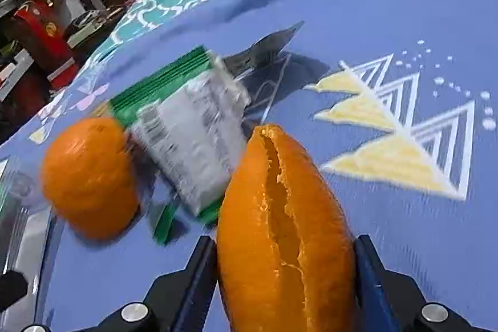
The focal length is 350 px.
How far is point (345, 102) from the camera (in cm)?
21.8
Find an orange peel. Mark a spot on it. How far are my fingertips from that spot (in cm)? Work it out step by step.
Where the fingertips would meet: at (285, 261), depth ≈ 12.9 cm
Orange peel: at (287, 283), depth ≈ 9.4 cm
Forward = object depth - fingertip depth = 9.4 - 12.9 = -3.5 cm
Right of the fingertips ≈ 0.0 cm
Down from the fingertips ≈ -0.4 cm
Distance = sqrt(forward^2 + right^2 + down^2) = sqrt((-3.5)^2 + 0.0^2 + (-0.4)^2) = 3.5 cm
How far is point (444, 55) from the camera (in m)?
0.217
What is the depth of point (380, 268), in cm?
9.7
